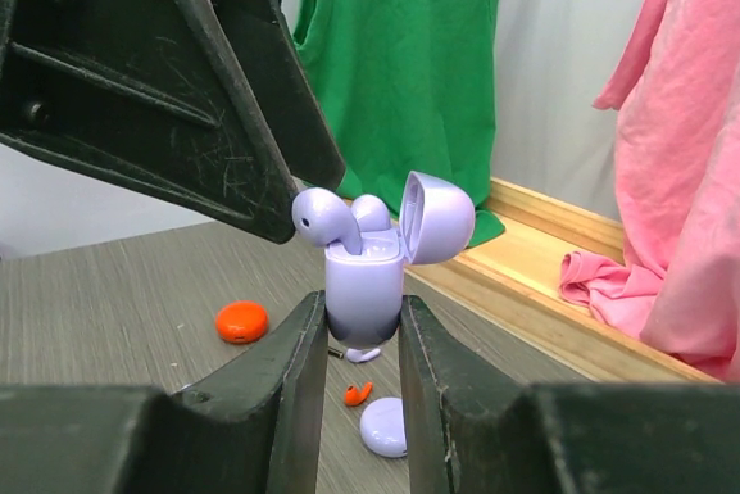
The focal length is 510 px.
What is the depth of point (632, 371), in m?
0.42
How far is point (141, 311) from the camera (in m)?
0.52
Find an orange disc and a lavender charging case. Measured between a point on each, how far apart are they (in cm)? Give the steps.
Orange disc: at (241, 322), depth: about 47.2 cm
Lavender charging case: at (364, 284), depth: about 12.1 cm
Difference in the image plane: about 13.5 cm
Depth difference = 47.2 - 12.1 = 35.1 cm
Total distance = sqrt(difference in the image plane^2 + depth difference^2) = sqrt(13.5^2 + 35.1^2) = 37.6 cm
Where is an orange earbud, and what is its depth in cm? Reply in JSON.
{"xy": [355, 395], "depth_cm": 41.2}
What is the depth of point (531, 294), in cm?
47.7
